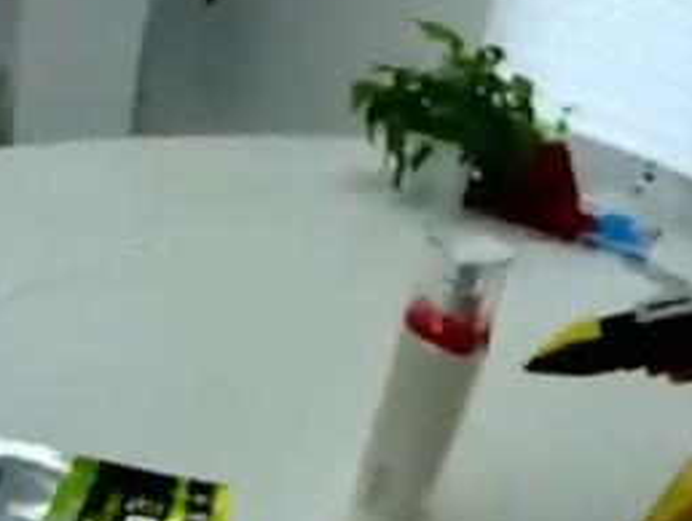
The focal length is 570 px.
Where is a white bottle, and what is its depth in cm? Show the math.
Position in the image: (441, 337)
Endpoints: (389, 365), (471, 389)
Span in the image = √((471 − 389)² + (389 − 365)²) = 85 px
Physical span ≈ 4.3 cm
Distance from the camera = focal length × physical span / span in the image = 570 × 4.3 / 85 = 28.8 cm
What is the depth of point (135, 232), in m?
0.658
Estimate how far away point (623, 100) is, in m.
2.065
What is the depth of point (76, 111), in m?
2.648
